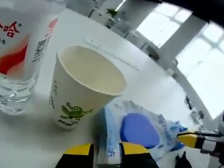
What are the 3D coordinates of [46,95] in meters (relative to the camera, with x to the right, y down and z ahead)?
(-0.089, 0.014, 0.138)

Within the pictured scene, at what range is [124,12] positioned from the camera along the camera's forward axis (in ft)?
15.380

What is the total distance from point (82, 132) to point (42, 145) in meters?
0.056

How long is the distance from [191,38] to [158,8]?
1.989m

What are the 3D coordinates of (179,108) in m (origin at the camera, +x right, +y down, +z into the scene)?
(0.386, 0.126, 0.563)

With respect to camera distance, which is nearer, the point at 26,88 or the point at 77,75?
the point at 26,88

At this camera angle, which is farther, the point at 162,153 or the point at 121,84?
the point at 162,153

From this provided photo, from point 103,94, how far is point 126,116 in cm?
12.8

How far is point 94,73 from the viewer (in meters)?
0.133

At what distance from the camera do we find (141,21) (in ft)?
12.361

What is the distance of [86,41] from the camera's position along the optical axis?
368 mm

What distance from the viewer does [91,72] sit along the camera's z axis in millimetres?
133

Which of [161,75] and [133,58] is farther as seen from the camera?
[161,75]

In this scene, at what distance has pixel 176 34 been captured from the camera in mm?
2564

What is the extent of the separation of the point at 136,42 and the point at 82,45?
3134 mm

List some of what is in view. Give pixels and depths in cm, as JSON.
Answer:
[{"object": "wet-wipe pack", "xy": [134, 132], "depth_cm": 18.0}]

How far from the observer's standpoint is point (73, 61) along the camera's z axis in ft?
0.376

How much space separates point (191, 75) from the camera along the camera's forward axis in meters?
2.083
